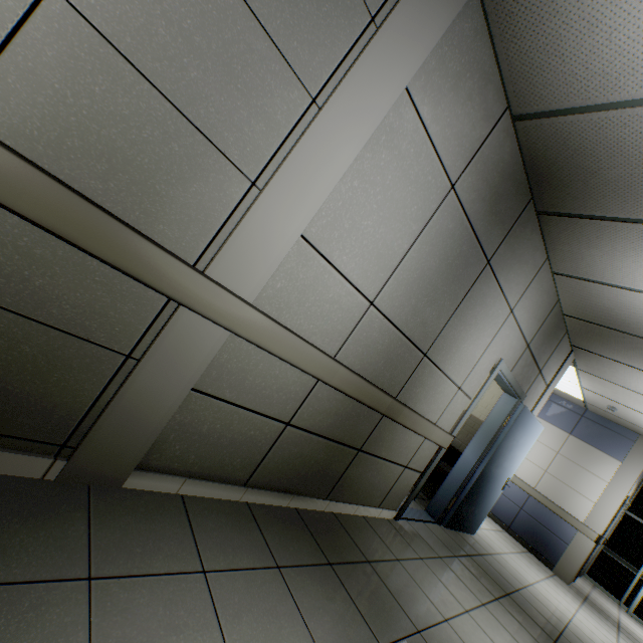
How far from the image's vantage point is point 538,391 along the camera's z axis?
16.1ft

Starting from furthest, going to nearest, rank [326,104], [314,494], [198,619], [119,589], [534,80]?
[314,494]
[534,80]
[326,104]
[198,619]
[119,589]

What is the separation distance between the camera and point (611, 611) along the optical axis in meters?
6.57

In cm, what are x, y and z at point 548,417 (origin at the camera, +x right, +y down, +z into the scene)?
(539, 228, 764)

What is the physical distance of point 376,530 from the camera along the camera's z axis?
3.06 meters

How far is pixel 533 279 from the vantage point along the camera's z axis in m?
3.48

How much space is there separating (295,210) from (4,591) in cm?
177

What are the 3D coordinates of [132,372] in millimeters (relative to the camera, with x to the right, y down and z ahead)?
(-866, 232, 1471)

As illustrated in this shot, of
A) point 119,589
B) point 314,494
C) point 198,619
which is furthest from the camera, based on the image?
point 314,494

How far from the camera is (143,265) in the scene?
4.34ft

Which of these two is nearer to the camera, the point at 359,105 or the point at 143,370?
the point at 143,370

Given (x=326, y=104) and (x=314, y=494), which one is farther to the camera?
(x=314, y=494)

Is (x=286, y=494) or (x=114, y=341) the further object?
(x=286, y=494)

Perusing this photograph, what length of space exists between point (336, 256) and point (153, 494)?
1.66m

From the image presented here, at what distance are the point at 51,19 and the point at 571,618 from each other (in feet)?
24.4

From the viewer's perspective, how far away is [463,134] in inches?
84.0

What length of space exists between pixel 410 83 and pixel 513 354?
3.29m

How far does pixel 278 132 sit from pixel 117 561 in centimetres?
195

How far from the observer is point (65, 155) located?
1.11m

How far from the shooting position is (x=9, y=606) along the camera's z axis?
983 millimetres

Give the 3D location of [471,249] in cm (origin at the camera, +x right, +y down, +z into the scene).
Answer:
(124, -59, 265)

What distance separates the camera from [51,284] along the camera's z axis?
1.22 meters

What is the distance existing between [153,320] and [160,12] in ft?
3.75
